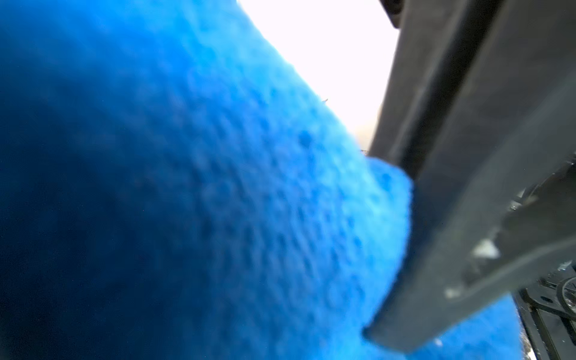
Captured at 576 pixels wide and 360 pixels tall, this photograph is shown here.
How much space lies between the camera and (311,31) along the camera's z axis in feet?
1.944

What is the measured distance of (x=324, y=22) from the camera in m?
0.572

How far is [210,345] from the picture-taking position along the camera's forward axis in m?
0.037

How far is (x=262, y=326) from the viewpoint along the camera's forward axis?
0.038 meters

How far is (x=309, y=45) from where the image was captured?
0.612m
